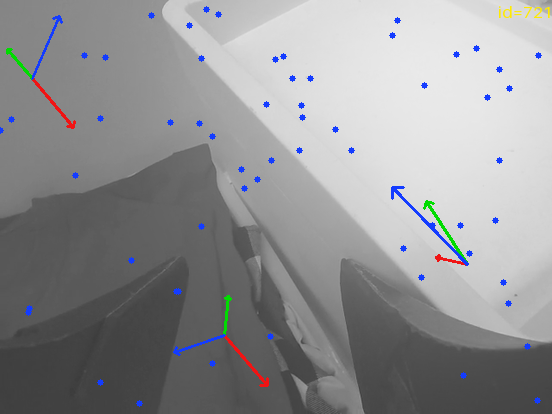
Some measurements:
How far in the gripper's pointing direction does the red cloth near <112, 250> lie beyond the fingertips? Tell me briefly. 4.2 inches ahead.
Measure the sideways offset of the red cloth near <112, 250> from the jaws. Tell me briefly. Looks like 6.1 inches to the left.
